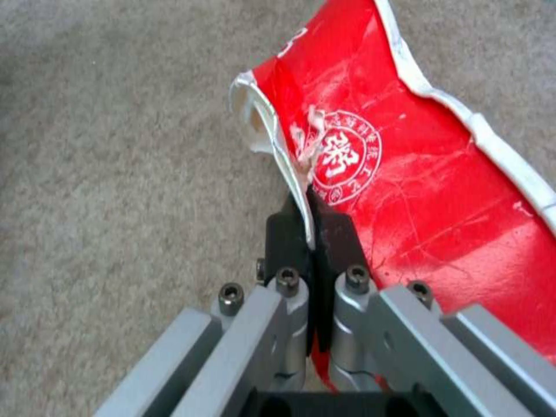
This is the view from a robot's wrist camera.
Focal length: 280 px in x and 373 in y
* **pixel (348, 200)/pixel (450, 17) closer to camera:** pixel (348, 200)
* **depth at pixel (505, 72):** 0.172 m
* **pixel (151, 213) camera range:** 0.171 m
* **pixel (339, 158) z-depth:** 0.139 m
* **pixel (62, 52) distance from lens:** 0.253 m
